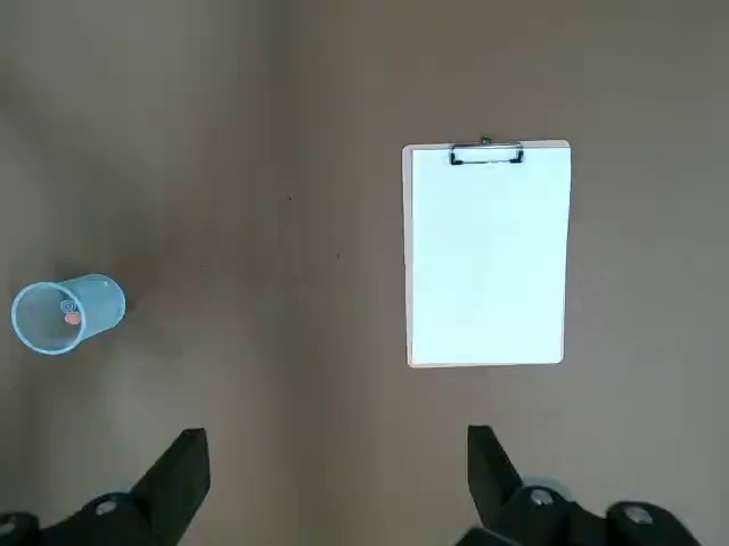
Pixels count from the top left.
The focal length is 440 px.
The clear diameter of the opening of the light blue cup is 8.2 centimetres.
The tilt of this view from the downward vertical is 8°.
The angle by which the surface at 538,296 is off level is 0°.
